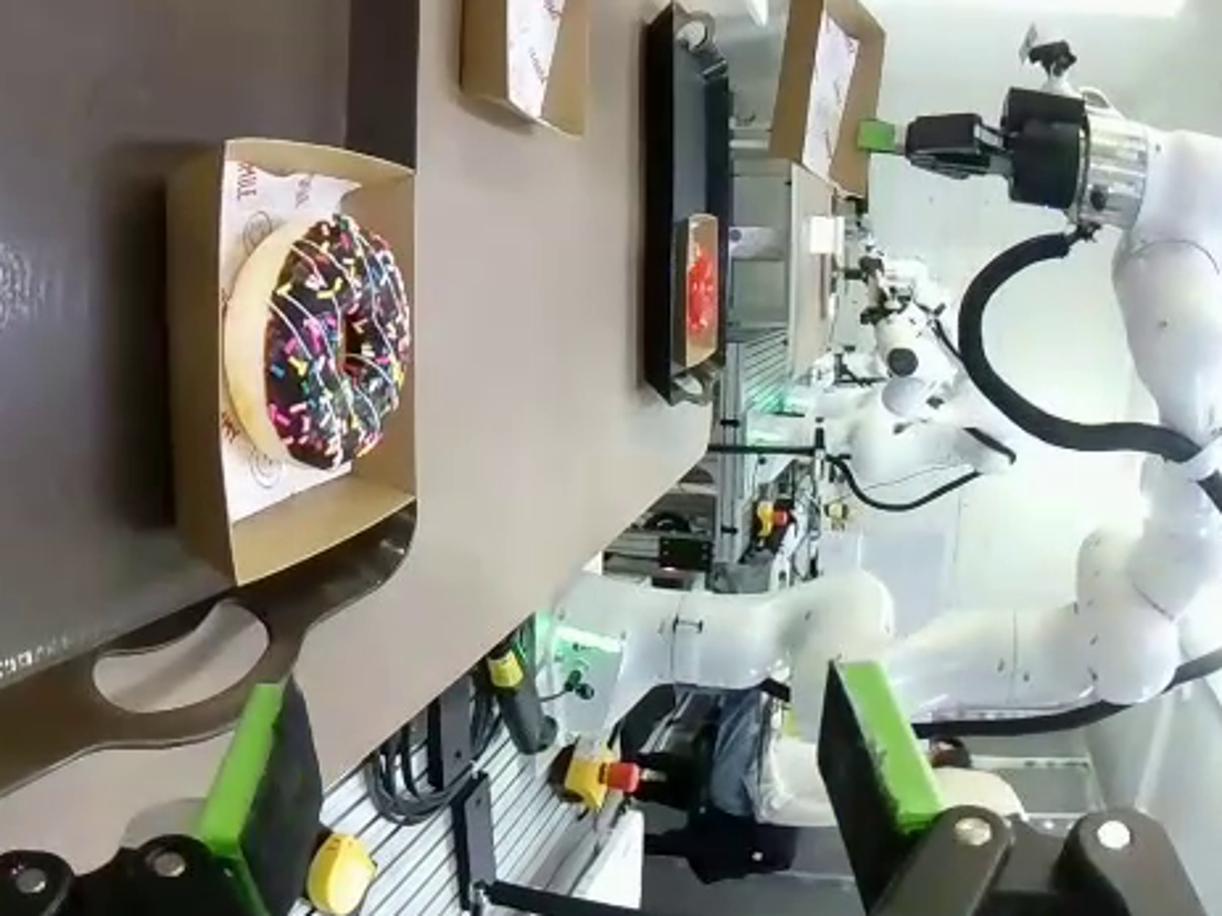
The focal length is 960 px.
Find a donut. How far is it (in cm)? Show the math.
Pixel: (318, 315)
Opposite edges: (318, 220), (318, 465)
Size in the image = 465 - 220 = 245 px
Physical size: about 8.9 cm
Depth = focal length * physical size / size in the image = 960 * 8.9 / 245 = 34.9 cm
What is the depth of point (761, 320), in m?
2.725
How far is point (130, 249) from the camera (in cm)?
28.8
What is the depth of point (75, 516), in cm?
26.9
